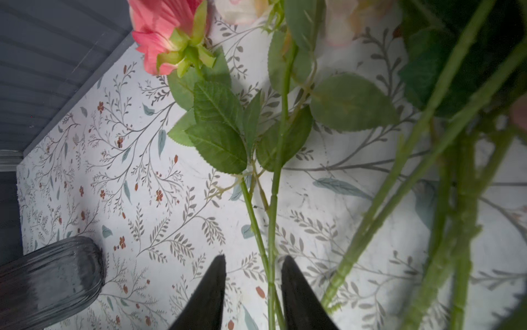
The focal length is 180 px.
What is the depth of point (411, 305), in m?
0.109
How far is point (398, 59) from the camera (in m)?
0.110
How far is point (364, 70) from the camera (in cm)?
11.9
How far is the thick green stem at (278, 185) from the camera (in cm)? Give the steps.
Actual size ≈ 18.8 cm
Edges: (268, 314), (289, 52)
Size in pixels = √((289 − 268)² + (314 − 52)²) = 263 px
Distance from the camera = focal length × actual size / size in pixels = 180 × 18.8 / 263 = 12.9 cm
